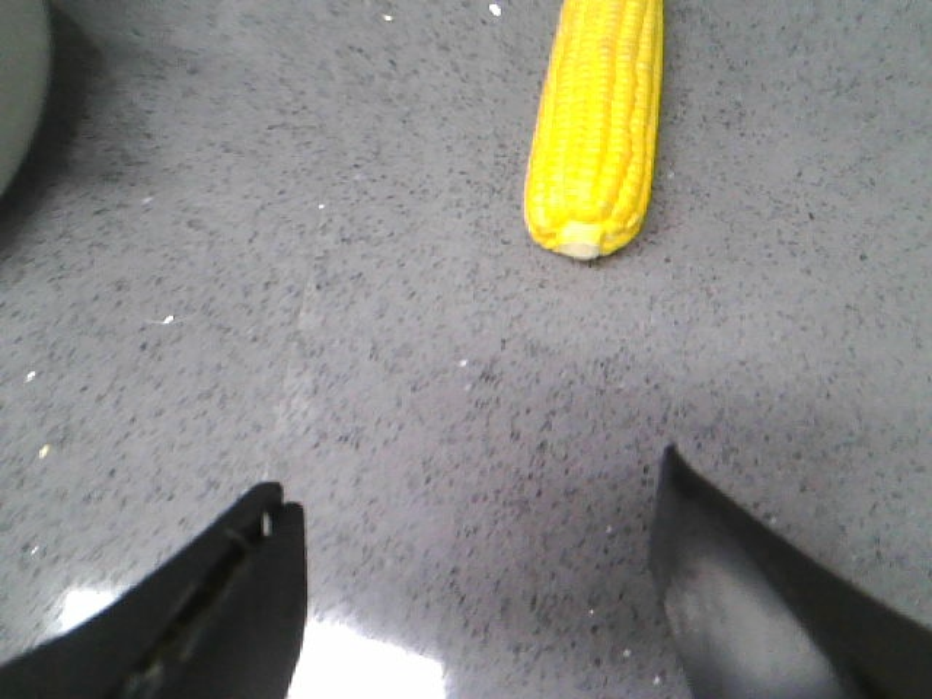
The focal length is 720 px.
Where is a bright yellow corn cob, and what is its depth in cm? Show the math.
Position in the image: (590, 168)
Opposite edges: (538, 119), (655, 134)
Apparent span = √((655 − 538)² + (134 − 119)²) = 118 px
Physical span ≈ 4.8 cm
Depth = focal length × physical span / apparent span = 720 × 4.8 / 118 = 29.3 cm
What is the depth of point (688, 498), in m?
0.100
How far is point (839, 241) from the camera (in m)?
0.315
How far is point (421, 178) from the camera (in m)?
0.327
